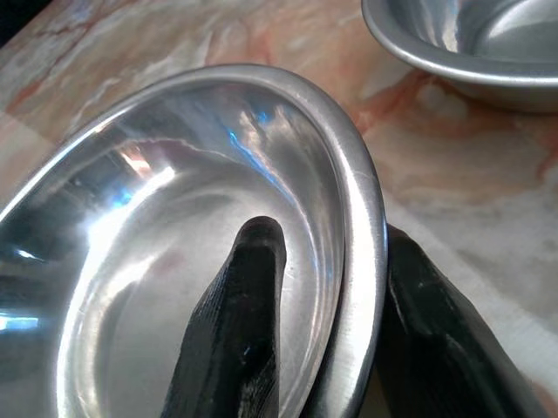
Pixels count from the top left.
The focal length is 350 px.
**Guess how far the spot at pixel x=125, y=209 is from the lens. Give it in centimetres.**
around 18 cm

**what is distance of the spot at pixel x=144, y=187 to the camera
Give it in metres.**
around 0.18 m

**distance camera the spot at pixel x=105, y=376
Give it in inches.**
around 6 in

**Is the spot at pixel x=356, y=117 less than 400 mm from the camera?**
yes

